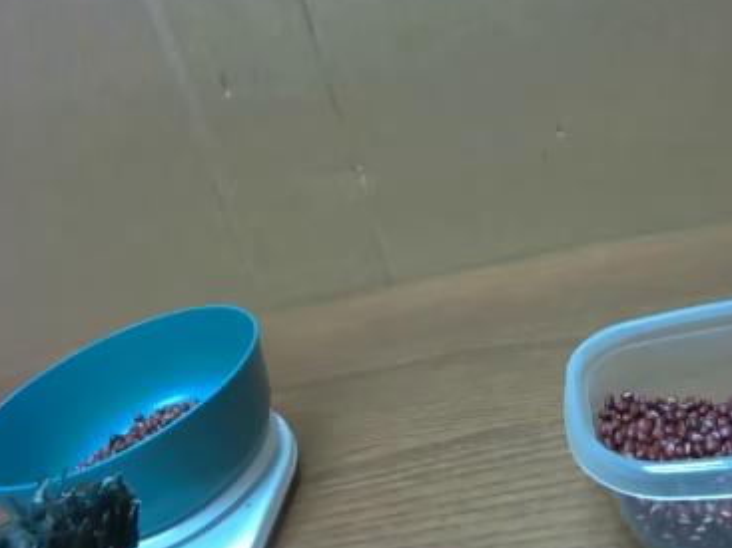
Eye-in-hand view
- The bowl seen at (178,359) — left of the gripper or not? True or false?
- true
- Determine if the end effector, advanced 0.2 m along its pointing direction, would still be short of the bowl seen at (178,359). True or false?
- true
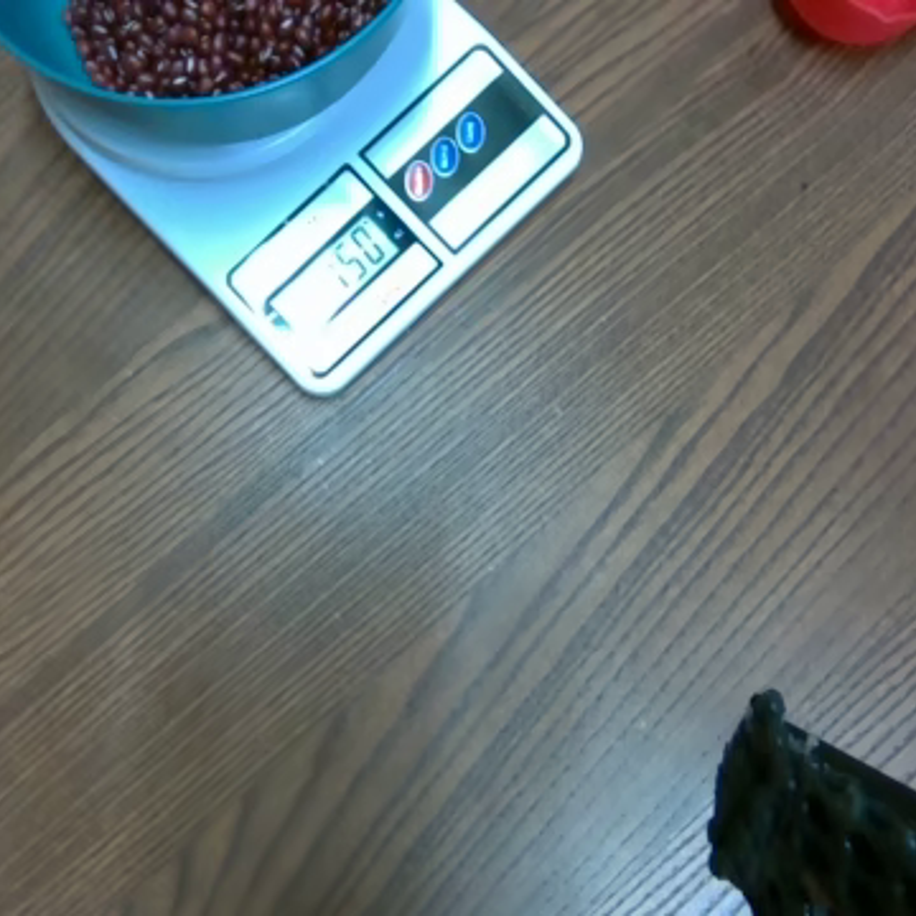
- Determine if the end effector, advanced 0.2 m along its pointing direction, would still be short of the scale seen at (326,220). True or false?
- true
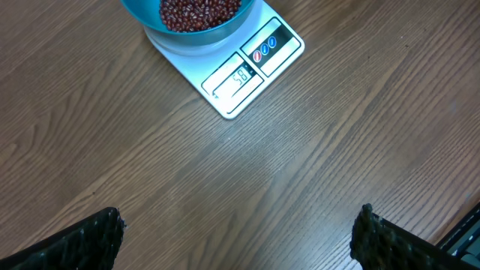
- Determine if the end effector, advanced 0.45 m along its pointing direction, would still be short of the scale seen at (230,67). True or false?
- false
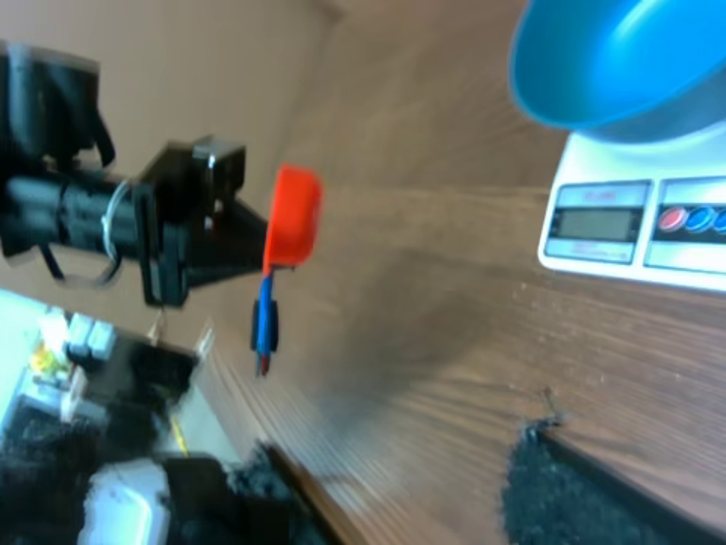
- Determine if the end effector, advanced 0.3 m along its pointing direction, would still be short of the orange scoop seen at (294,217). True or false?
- false
